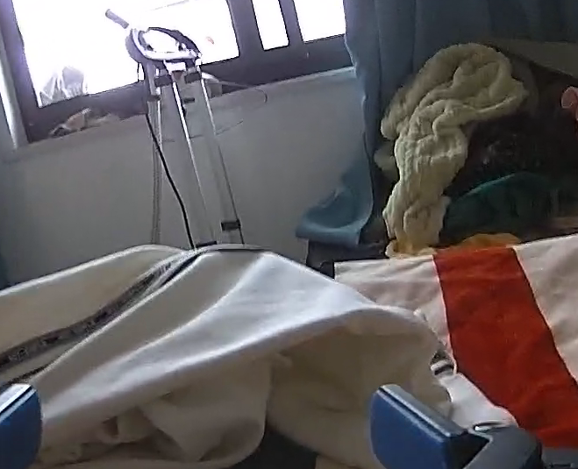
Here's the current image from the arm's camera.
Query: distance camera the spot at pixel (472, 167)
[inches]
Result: 56.8 inches
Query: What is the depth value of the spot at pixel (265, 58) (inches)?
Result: 79.1 inches
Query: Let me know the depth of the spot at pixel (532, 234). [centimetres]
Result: 134.9 centimetres
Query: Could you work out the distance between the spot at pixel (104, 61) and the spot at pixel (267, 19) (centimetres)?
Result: 56.0 centimetres
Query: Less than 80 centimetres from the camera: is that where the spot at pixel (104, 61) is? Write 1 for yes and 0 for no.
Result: 0
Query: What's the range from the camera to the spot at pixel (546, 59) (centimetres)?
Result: 158.7 centimetres
